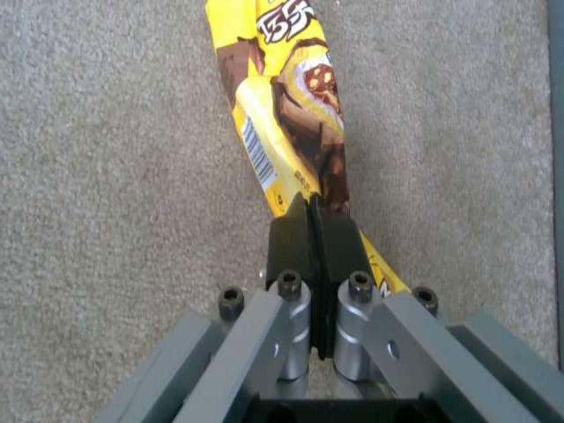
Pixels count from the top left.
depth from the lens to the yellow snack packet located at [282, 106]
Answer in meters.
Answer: Approx. 0.156 m.
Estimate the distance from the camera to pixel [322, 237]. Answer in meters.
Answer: Approx. 0.116 m.
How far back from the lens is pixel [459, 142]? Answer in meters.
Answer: Approx. 0.222 m.
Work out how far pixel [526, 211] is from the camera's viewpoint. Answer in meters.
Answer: Approx. 0.227 m.
